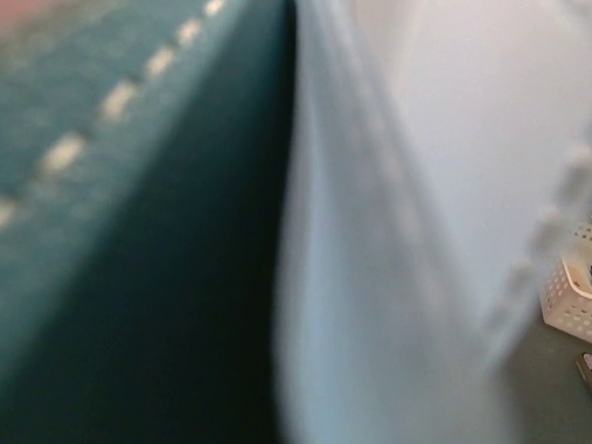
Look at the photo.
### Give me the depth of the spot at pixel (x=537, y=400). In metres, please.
0.568

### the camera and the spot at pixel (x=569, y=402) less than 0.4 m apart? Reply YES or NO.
NO

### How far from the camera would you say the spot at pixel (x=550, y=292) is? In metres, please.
0.691

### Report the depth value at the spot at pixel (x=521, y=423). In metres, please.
0.534

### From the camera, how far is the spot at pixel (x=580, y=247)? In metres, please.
0.849

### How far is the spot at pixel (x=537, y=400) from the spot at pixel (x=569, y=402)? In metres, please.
0.051

